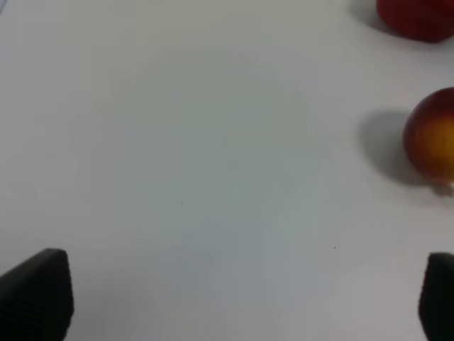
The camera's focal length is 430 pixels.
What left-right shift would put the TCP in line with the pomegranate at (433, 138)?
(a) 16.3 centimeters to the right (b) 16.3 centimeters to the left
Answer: a
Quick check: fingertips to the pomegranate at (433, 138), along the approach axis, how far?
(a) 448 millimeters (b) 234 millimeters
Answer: b
